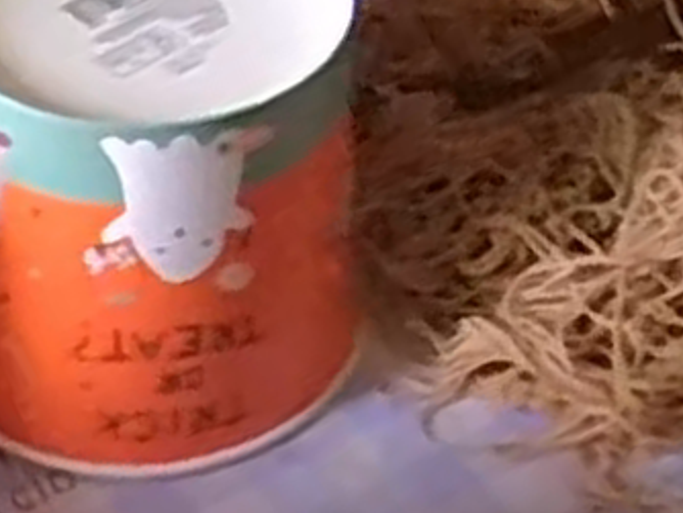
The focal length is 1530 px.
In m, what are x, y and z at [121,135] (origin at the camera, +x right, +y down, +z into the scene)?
(-0.061, -0.034, 0.427)

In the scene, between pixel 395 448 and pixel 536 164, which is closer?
pixel 395 448

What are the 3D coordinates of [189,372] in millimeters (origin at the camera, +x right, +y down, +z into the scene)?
(-48, 37, 485)

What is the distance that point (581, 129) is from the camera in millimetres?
568

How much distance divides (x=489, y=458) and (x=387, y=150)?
0.12 metres

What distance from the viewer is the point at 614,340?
52.0 centimetres

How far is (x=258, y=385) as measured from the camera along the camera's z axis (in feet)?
1.63

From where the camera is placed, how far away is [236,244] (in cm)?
46.3

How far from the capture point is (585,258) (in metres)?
0.53

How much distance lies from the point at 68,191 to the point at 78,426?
9.4 cm

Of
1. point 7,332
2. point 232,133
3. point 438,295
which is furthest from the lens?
point 438,295

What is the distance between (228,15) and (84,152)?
0.07 m

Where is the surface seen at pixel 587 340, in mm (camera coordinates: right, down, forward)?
(85, 29, 530)

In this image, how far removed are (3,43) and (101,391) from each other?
11.3cm

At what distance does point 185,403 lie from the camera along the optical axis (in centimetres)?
49.1

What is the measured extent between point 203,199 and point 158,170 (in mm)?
18

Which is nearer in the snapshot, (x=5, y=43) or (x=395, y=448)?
(x=5, y=43)

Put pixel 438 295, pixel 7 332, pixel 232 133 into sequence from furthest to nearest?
pixel 438 295 > pixel 7 332 > pixel 232 133

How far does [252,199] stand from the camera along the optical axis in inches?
18.41

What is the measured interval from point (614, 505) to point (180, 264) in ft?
0.53

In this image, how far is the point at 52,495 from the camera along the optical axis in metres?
0.50

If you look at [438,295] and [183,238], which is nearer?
[183,238]

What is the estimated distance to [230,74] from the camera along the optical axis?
0.45 metres
